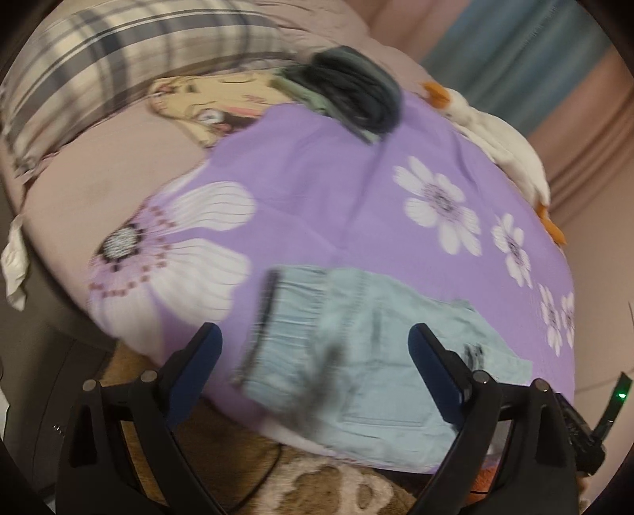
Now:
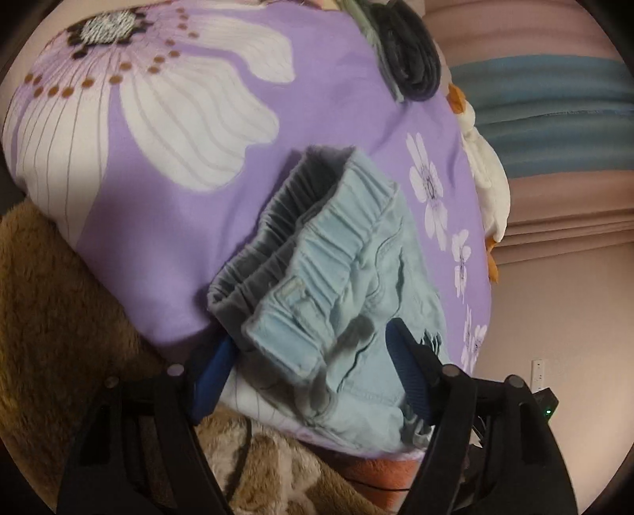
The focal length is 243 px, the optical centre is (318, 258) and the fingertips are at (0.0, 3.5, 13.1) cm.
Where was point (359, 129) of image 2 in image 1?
[328, 210]
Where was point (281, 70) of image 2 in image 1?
[239, 211]
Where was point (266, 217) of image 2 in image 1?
[255, 329]
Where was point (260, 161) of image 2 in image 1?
[244, 293]
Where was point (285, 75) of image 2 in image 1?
[245, 213]
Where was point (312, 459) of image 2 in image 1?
[385, 483]
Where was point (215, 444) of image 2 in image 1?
[278, 471]
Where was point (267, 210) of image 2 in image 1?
[255, 324]
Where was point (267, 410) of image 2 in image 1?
[312, 445]
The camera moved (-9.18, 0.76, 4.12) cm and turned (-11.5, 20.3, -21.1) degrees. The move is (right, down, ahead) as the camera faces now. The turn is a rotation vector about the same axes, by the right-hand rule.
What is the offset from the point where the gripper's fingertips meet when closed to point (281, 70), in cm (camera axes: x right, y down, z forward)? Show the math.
Match in image 1: (239, 211)
Lens distortion: large, but it has little effect on this depth
Without the rotation = (239, 211) rotated by (11.5, -20.3, 21.1) degrees = (158, 90)
Disparity in x = 158 - 281 = -123 px
Pixels from centre = 158 - 318 = -160 px
Depth = (focal length * move right - pixels from centre * move ahead) / disparity = (243 * (-9.18) - (-160) * 4.12) / (-123) = (-2230.74 - (-659.2)) / (-123) = -1571.54 / (-123) = 12.8 cm
Right of the camera: about -2.6 cm
Down from the camera: about -12.9 cm
Offset = (right, down, depth) - fingertips = (-2.6, -12.9, 12.8) - (0.0, 3.5, 13.1) = (-2.6, -16.4, -0.3) cm
Would the fingertips close on that exact spot? no
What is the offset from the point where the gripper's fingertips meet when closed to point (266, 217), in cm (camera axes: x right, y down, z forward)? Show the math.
Match in image 1: (255, 329)
Lens distortion: small
Without the rotation = (255, 329) rotated by (11.5, -20.3, 21.1) degrees = (137, 238)
Disparity in x = 137 - 266 = -129 px
Pixels from centre = 137 - 318 = -181 px
Depth = (focal length * move right - pixels from centre * move ahead) / disparity = (243 * (-9.18) - (-181) * 4.12) / (-129) = (-2230.74 - (-745.72)) / (-129) = -1485.02 / (-129) = 11.5 cm
Right of the camera = (x - centre x) * depth / focal length = (266 - 318) * 11.5 / 243 = -2.5 cm
Down from the camera = (y - centre y) * depth / focal length = (217 - 258) * 11.5 / 243 = -1.9 cm
Offset = (right, down, depth) - fingertips = (-2.5, -1.9, 11.5) - (0.0, 3.5, 13.1) = (-2.5, -5.4, -1.6) cm
Would the fingertips close on that exact spot? no
